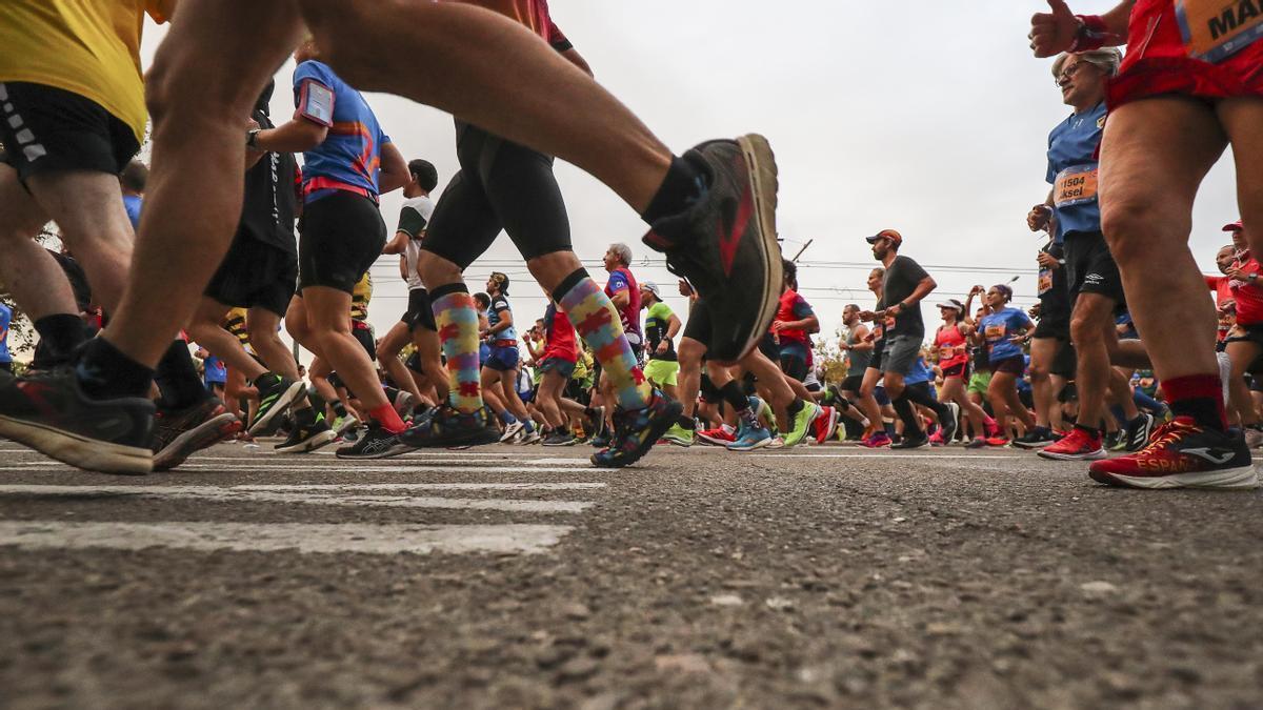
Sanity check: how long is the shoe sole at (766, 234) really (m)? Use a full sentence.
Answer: At full length, the shoe sole at (766, 234) measures close to 0.271 meters.
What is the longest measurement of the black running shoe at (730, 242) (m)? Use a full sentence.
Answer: The longest visible dimension of the black running shoe at (730, 242) is 0.271 meters.
